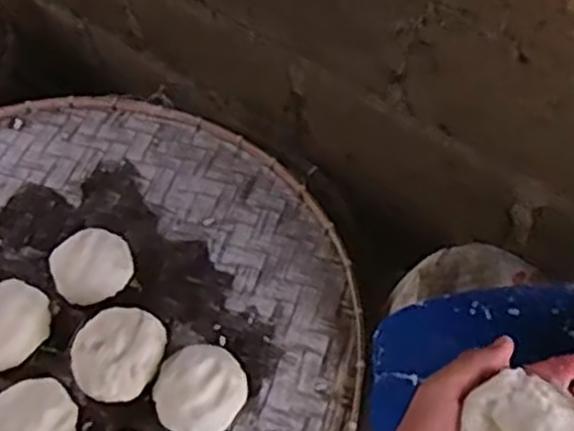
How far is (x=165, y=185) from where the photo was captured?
1.002 m

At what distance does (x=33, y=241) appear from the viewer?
37.82 inches

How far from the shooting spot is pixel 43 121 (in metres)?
1.054

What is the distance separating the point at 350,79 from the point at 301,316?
28.2cm

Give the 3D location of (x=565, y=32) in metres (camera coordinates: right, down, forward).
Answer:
(0.234, -0.153, 0.619)

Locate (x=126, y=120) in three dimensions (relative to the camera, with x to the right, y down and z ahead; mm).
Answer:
(-223, -133, 1057)

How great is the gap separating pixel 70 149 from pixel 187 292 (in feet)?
0.918

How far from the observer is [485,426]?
1.581ft

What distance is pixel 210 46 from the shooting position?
1.034 meters

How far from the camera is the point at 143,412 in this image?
0.831m

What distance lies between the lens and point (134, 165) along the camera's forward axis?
101.5 cm

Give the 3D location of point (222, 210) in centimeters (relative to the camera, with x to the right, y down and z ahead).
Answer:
(-8.2, -0.8, 98.1)

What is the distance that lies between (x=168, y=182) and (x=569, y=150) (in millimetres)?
513

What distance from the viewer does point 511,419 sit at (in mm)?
480

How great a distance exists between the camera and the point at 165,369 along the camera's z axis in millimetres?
834

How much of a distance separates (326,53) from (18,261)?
446mm

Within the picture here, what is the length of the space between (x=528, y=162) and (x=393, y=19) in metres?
0.202

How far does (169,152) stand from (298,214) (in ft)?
0.657
